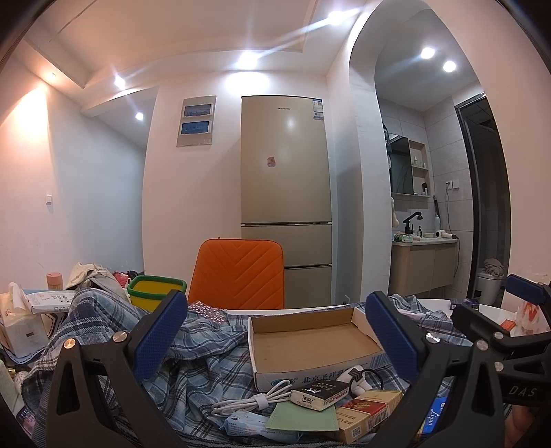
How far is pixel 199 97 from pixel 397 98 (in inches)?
79.56

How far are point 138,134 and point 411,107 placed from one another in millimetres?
3734

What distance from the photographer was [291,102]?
114.1 centimetres

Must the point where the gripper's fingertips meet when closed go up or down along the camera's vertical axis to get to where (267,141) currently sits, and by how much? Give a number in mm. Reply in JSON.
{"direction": "up", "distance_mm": 544}

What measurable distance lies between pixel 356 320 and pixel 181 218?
1.534m

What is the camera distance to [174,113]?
5.095 ft

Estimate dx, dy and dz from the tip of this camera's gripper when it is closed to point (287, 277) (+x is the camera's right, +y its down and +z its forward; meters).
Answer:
(0.073, 0.229, 1.032)

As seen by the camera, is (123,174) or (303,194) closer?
(303,194)

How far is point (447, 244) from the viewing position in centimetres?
133.5

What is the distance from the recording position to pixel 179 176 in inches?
62.22

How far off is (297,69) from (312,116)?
944mm

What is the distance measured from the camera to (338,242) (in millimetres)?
1690

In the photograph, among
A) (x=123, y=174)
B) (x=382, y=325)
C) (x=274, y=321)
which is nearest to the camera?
(x=382, y=325)

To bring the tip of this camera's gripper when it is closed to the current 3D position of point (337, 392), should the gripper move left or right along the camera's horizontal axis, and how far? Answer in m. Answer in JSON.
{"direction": "right", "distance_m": 0.073}

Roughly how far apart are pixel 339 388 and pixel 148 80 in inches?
101.34

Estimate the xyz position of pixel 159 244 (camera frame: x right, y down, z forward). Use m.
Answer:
(-0.964, 0.121, 1.582)

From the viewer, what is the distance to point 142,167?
9.986ft

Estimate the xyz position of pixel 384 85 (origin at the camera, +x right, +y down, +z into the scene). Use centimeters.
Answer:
(109.5, -143.3, 152.7)

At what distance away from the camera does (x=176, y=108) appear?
1.552 metres

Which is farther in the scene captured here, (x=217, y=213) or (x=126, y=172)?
(x=126, y=172)

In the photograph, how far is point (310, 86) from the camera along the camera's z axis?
1.654 meters

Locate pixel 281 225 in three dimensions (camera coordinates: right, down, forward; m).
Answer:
(0.039, -0.028, 1.154)

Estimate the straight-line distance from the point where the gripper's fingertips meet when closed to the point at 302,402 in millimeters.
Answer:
170

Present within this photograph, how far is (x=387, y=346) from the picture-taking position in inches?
2.92

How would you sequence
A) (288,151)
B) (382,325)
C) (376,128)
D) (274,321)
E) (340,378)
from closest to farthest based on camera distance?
(382,325) < (340,378) < (274,321) < (288,151) < (376,128)

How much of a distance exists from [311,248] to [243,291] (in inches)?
22.13

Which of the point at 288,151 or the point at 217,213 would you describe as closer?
the point at 288,151
